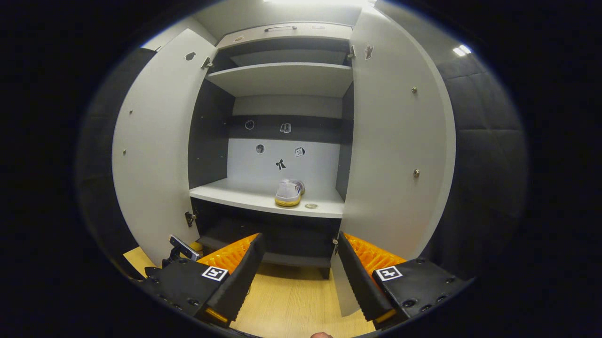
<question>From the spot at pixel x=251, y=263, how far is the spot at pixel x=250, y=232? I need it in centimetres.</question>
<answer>44.7 centimetres</answer>
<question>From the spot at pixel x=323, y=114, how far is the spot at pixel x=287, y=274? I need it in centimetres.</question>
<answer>70.6 centimetres</answer>
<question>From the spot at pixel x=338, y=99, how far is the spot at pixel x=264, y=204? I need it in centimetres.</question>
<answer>54.9 centimetres</answer>
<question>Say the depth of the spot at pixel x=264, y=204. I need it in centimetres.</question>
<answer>38.3 centimetres</answer>
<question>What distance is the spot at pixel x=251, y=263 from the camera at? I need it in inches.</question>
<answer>3.8 inches</answer>
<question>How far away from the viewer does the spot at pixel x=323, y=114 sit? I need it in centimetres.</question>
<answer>57.5 centimetres</answer>
